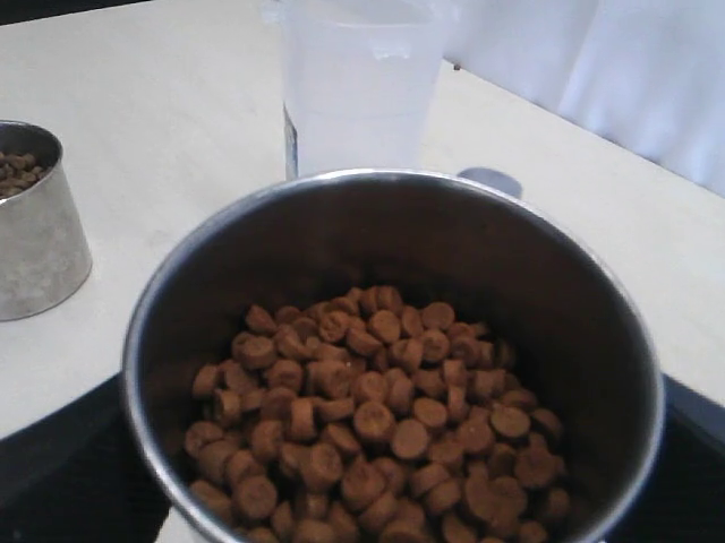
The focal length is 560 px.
The surface at [571, 134] sits 538 mm from the camera.
Measured point to point, the surface at [287, 319] and the surface at [446, 213] are 40 mm apart.
Seen from the camera, the surface at [283, 153] lies at a depth of 462 mm.
